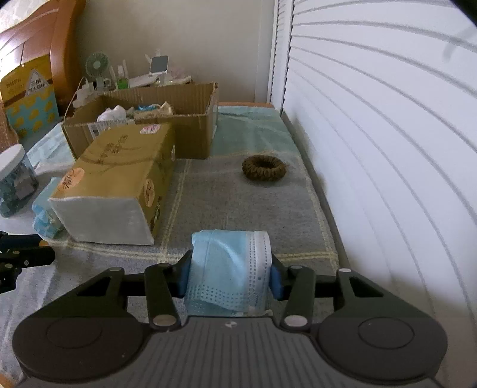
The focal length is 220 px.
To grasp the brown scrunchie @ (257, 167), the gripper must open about 1.8in.
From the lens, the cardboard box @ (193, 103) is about 13.6in away.
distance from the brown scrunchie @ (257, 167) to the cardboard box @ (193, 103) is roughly 7.6in
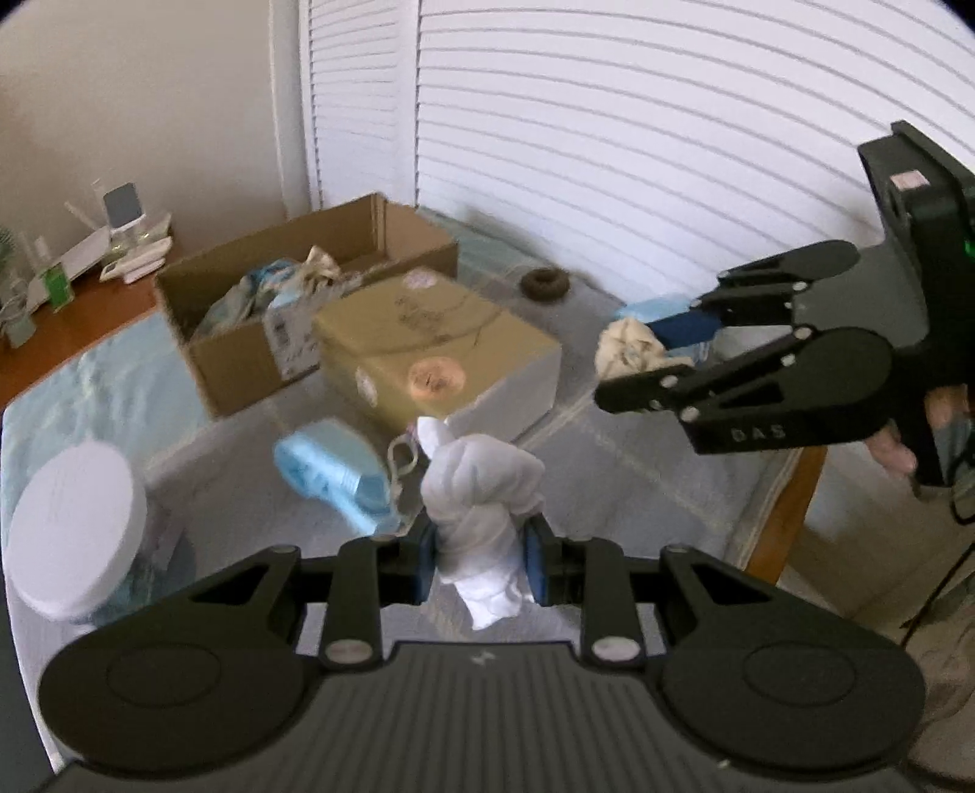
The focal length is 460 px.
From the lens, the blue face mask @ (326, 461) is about 8.6in away.
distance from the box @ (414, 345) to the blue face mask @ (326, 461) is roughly 3.1in
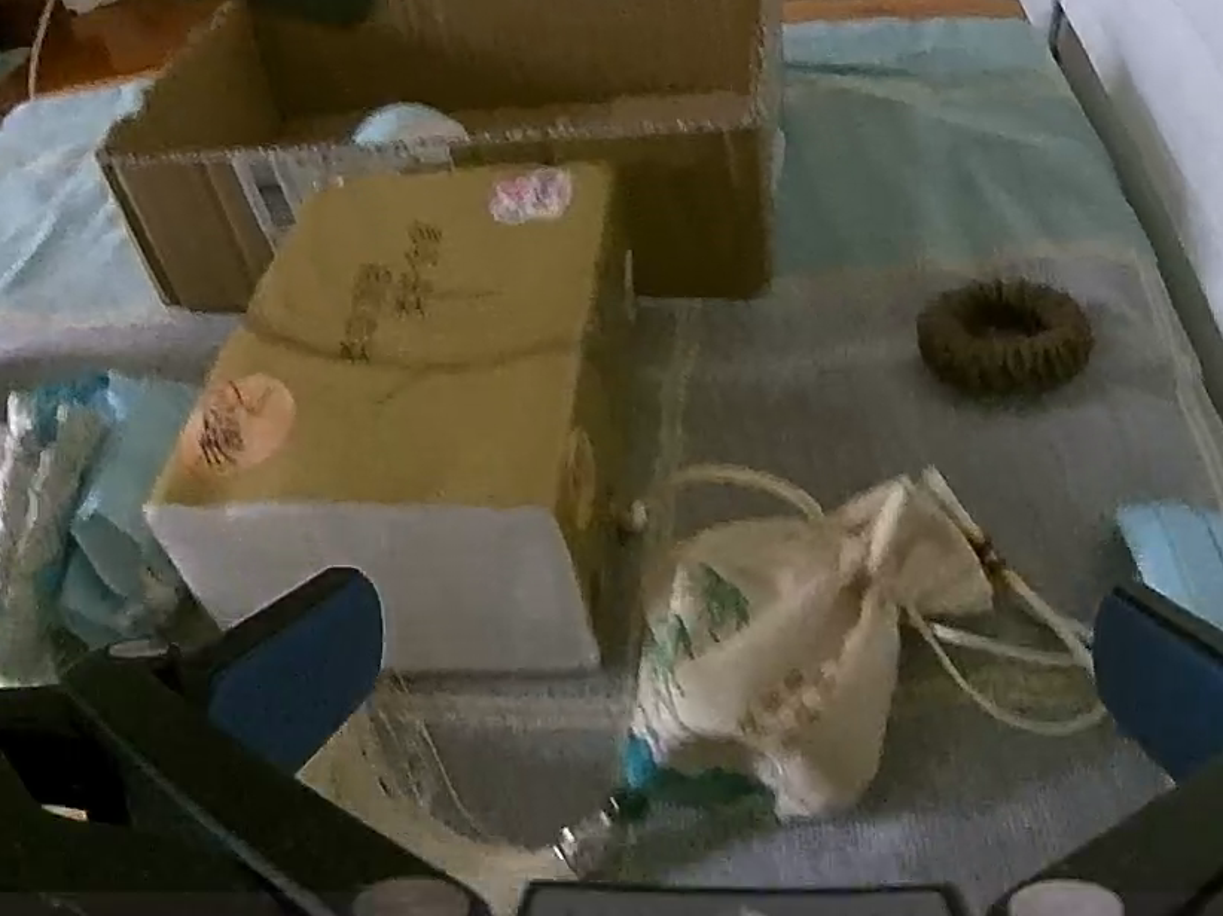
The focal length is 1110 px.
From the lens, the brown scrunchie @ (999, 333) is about 11.7in away.
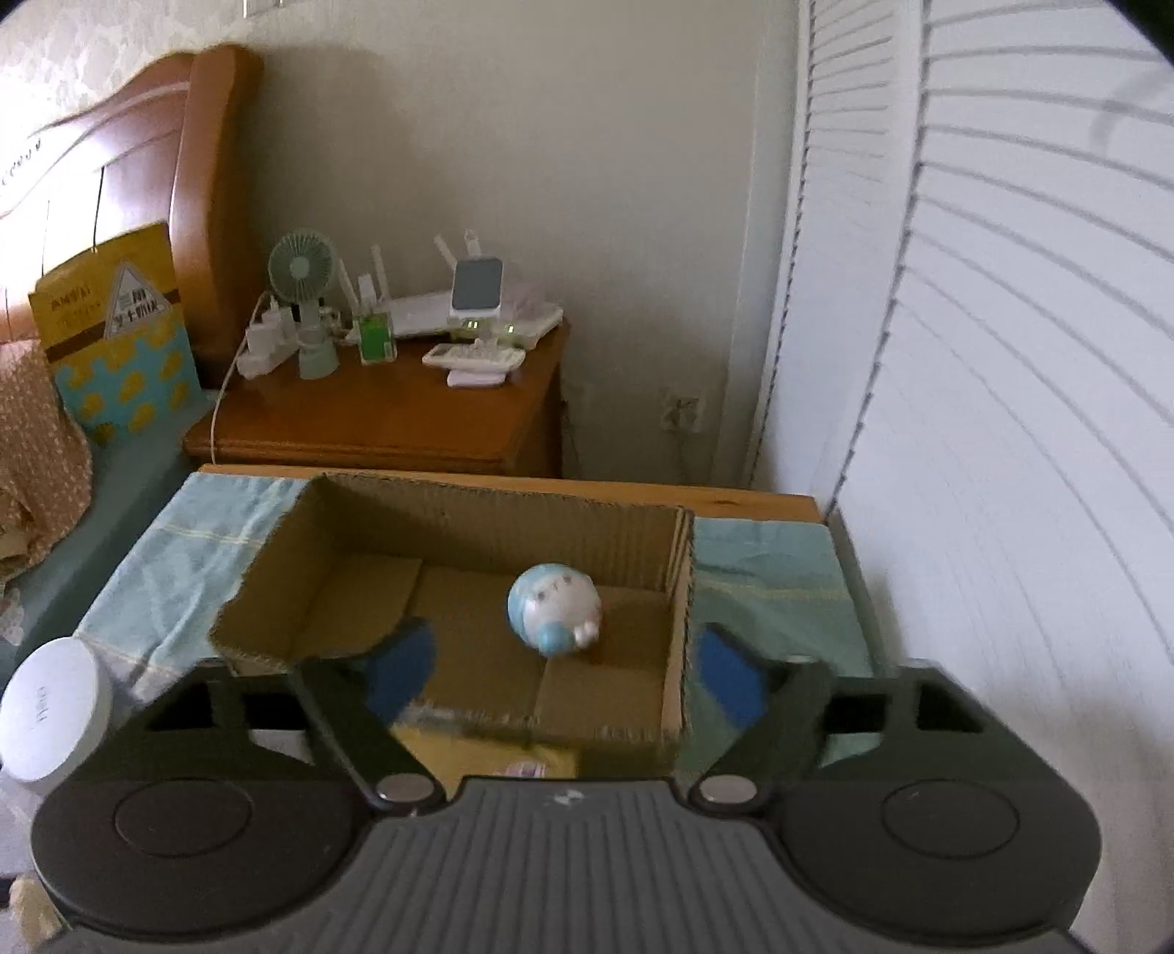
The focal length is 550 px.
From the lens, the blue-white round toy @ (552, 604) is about 10.3in away.
